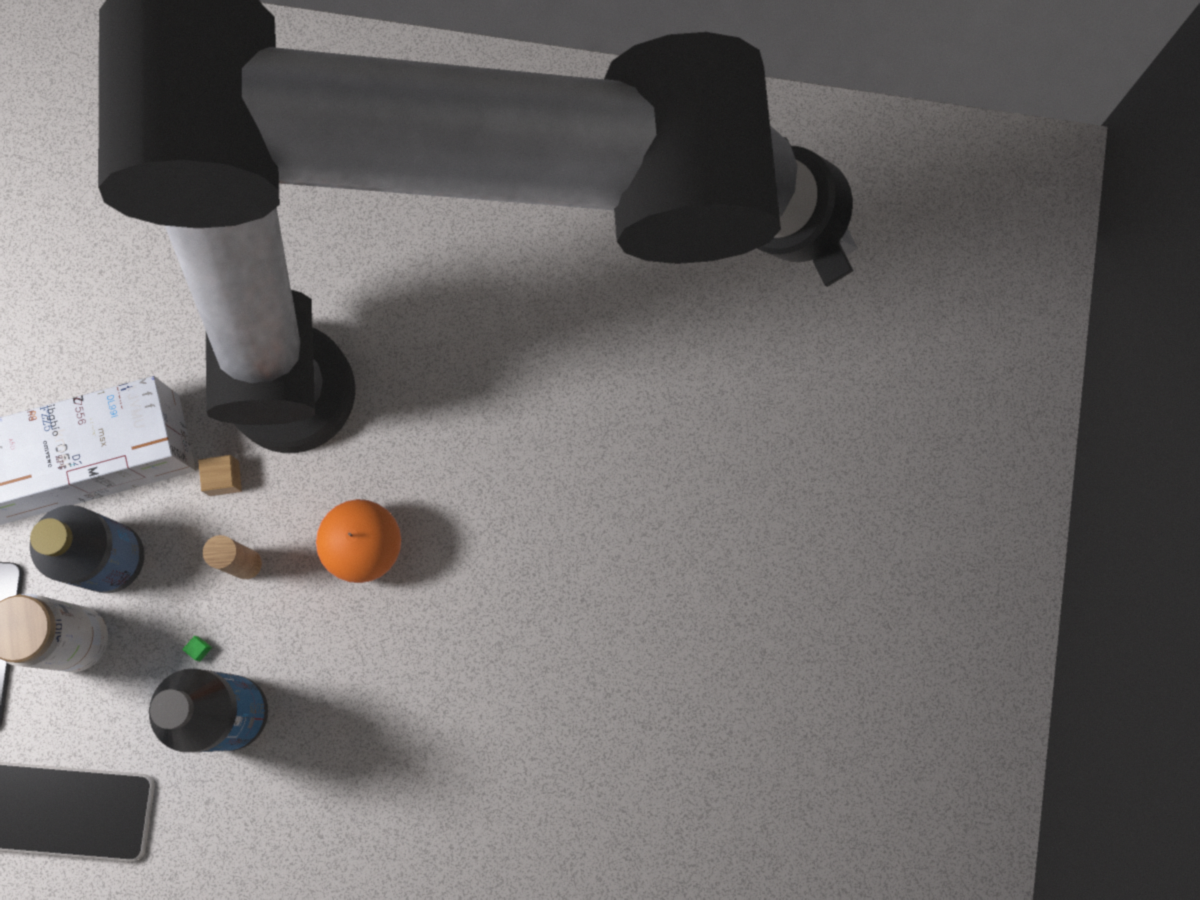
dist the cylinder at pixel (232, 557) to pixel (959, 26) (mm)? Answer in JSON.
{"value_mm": 1612}
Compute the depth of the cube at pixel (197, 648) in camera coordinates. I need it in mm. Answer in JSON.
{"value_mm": 1232}
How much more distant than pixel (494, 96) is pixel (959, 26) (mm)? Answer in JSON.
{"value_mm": 1536}
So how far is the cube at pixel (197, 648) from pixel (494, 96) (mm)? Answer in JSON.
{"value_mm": 701}
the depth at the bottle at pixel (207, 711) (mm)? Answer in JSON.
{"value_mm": 1095}
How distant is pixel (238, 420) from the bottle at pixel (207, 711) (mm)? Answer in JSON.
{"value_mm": 251}
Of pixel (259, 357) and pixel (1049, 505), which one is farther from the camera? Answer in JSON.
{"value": "pixel (1049, 505)"}
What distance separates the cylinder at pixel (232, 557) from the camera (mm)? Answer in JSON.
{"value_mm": 1176}
